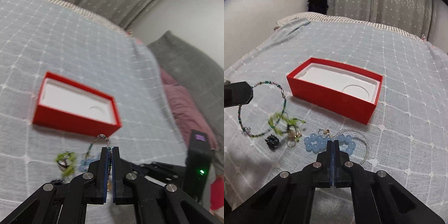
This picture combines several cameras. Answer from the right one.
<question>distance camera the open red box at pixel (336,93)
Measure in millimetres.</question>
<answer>about 146mm</answer>
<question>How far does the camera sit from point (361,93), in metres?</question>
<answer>about 0.178m</answer>
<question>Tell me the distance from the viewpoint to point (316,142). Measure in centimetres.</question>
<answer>about 15.5cm</answer>
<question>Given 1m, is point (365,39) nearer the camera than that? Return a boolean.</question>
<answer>true</answer>
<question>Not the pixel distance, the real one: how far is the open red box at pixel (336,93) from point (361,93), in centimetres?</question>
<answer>about 5.4cm</answer>
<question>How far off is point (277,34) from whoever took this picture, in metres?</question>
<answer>about 0.595m</answer>
